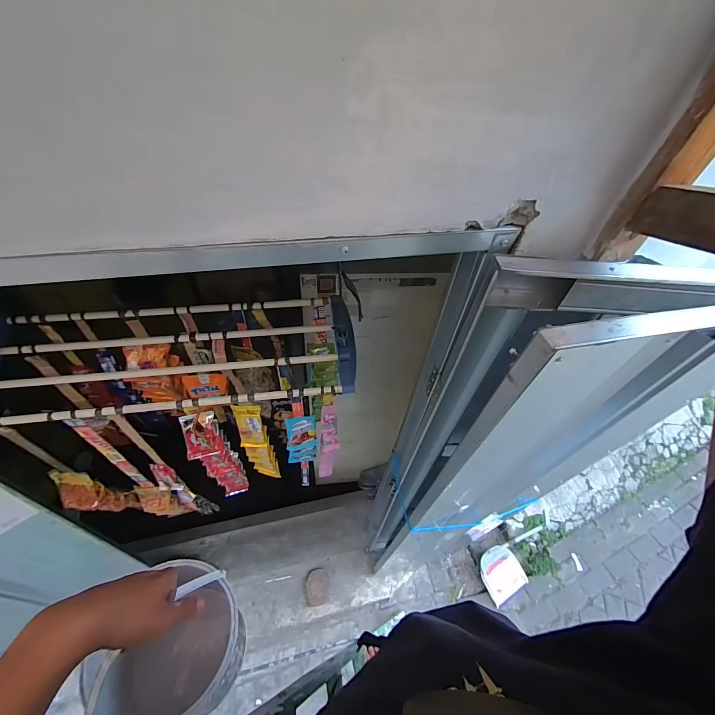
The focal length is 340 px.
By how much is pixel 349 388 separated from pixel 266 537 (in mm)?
1831

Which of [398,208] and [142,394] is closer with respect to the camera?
[398,208]

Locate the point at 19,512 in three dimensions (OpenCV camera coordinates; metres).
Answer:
(-0.848, 0.388, 0.857)

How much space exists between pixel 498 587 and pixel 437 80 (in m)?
2.411

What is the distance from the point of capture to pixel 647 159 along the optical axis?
41.1 cm

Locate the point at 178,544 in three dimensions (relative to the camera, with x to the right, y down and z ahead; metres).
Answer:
(-1.044, 1.094, 1.996)

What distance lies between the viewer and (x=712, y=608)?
8.85 inches

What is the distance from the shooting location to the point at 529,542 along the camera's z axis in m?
2.213

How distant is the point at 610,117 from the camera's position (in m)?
0.373

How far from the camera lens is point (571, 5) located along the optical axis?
0.295 meters

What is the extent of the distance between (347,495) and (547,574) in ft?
4.395

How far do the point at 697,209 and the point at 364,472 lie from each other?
6.739 feet

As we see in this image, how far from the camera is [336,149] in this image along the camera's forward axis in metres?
0.343

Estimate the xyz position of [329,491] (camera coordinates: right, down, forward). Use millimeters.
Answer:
(-179, 875, 2225)

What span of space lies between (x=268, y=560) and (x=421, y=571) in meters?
0.938

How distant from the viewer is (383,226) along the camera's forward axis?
40.4 cm

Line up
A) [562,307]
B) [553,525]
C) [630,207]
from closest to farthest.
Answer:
[630,207]
[562,307]
[553,525]

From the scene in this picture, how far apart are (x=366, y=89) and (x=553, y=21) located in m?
0.173

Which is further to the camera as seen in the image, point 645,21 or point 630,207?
point 630,207

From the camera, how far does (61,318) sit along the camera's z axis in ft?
2.602

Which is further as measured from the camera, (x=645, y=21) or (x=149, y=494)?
(x=149, y=494)

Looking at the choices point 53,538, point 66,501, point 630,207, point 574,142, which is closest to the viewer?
point 574,142

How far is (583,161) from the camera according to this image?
40.4cm
